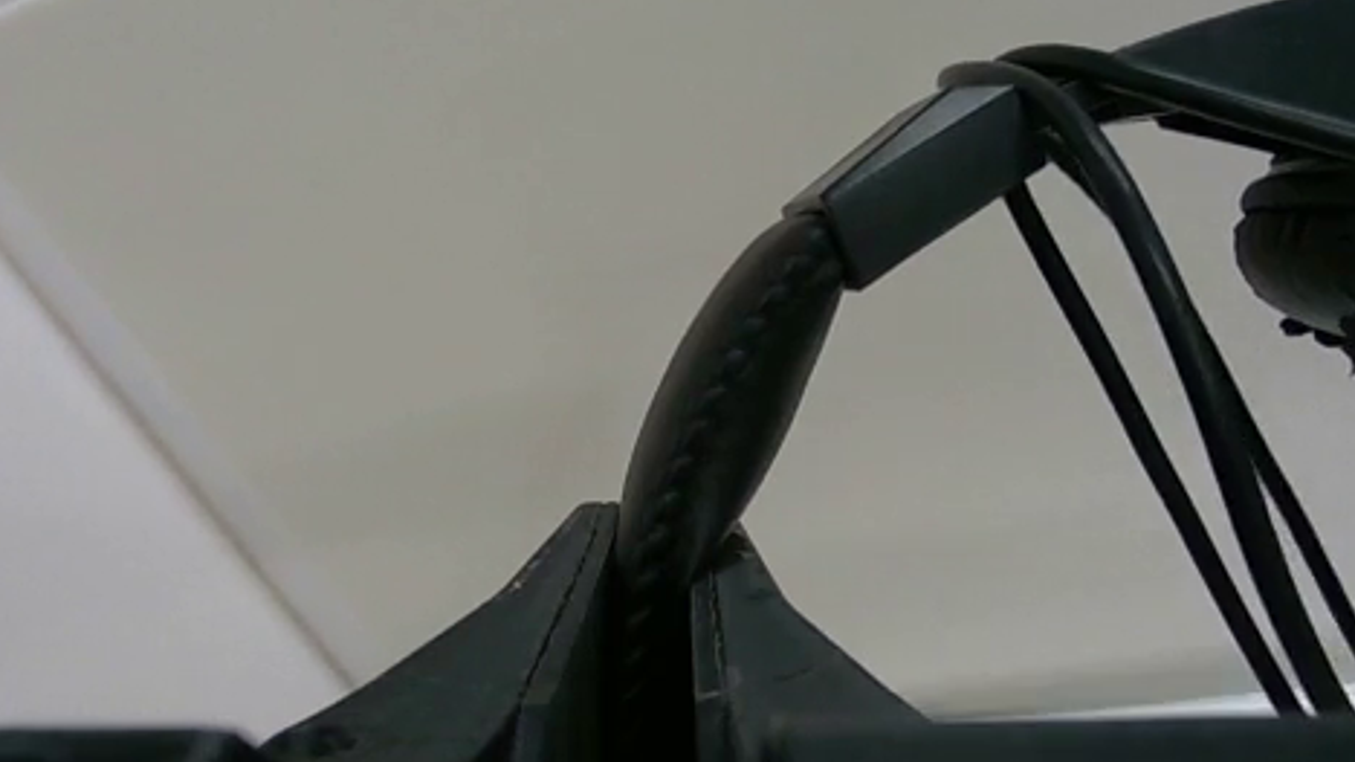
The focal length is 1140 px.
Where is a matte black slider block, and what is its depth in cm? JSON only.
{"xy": [954, 152], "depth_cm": 12.1}
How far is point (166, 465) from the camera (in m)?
0.651
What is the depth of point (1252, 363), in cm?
50.1
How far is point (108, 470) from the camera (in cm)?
61.6
